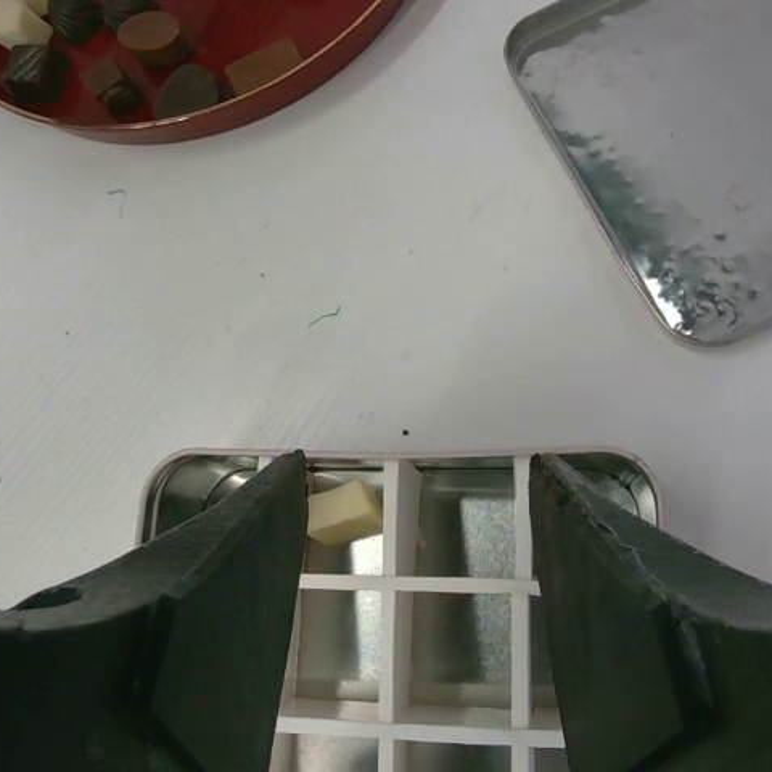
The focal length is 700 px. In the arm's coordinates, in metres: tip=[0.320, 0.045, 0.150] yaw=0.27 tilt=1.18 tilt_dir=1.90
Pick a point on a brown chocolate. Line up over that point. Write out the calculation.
Brown chocolate: pixel (262, 65)
Spot straight below the gripper: (464, 526)
Offset right in the picture ≈ -0.093 m
Offset up in the picture ≈ 0.220 m
Picture right, in the arm's axes = (cos(yaw), sin(yaw)) = (cos(0.27), sin(0.27)) = (0.964, 0.267)
Picture up, in the arm's axes = (-sin(yaw), cos(yaw)) = (-0.267, 0.964)
Move = offset right * picture right + offset up * picture up = -0.093 * (0.964, 0.267) + 0.220 * (-0.267, 0.964) = (-0.148, 0.187) m
New position = tip + move = (0.320, 0.045) + (-0.148, 0.187) = (0.172, 0.232) m
Length of the move = sqrt((-0.148)^2 + 0.187^2) = 0.238 m
Lined up already (within 0.02 m)? 0.238 >= 0.02, so no
